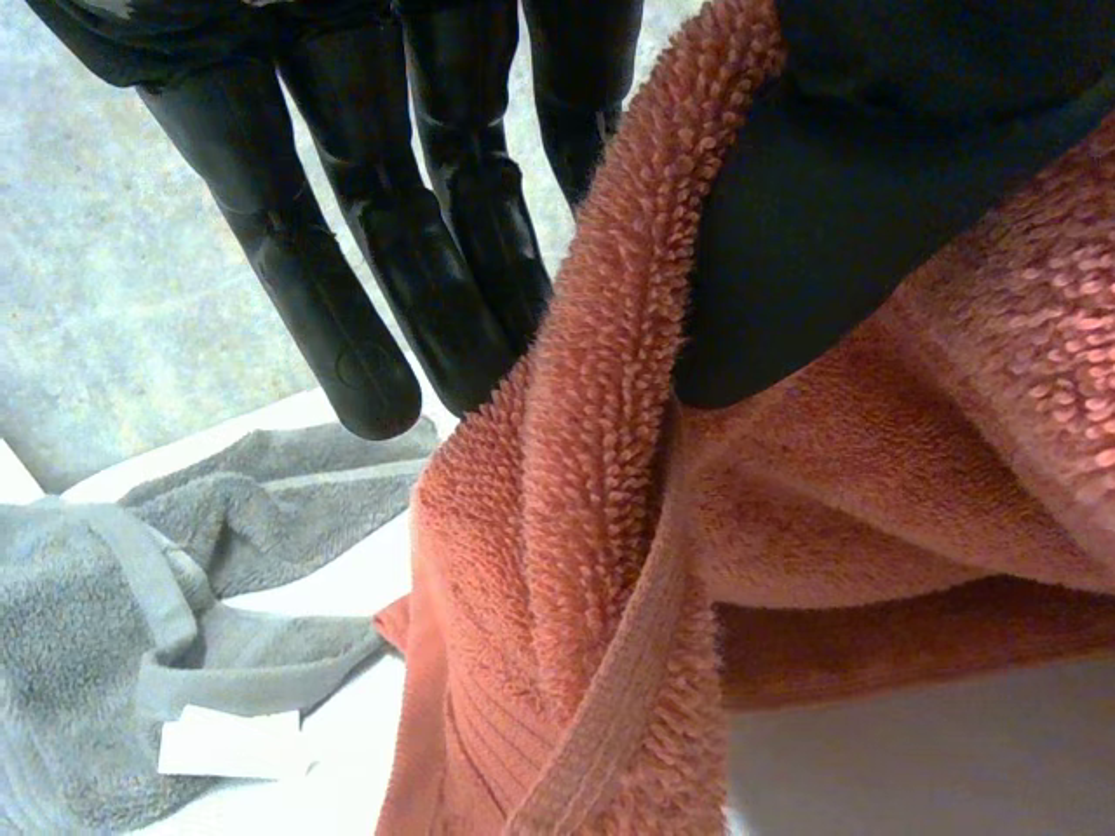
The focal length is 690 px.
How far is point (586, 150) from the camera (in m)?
0.148
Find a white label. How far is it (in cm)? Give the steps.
Pixel: (237, 744)
Edges: (161, 739), (307, 747)
Span in the image = sqrt((307 - 161)**2 + (747 - 739)**2) = 146 px
True span ~ 4.8 cm
Depth = focal length * true span / span in the image = 690 * 4.8 / 146 = 22.7 cm
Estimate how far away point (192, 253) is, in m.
0.601
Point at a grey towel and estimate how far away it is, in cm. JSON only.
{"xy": [157, 627], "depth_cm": 30.9}
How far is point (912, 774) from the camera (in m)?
0.182
